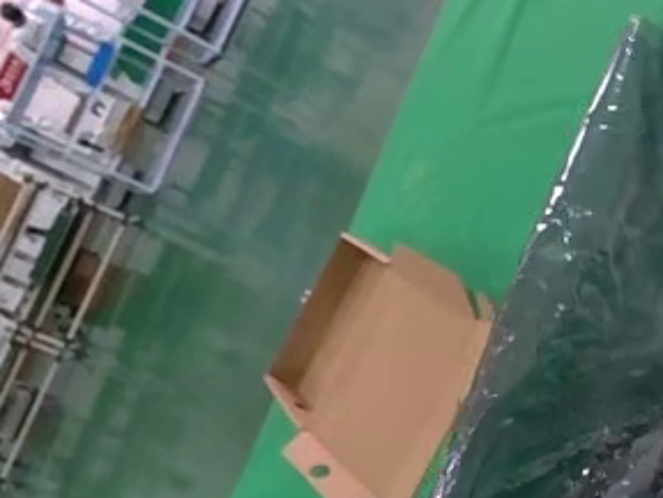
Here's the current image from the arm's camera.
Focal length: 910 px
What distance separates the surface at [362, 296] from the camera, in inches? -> 49.0 inches
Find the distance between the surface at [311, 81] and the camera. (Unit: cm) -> 546.9 centimetres
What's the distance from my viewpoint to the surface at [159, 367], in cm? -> 574.8 centimetres
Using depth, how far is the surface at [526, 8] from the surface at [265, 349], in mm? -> 3346 millimetres
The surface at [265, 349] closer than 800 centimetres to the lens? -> yes
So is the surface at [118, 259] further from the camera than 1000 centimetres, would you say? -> no
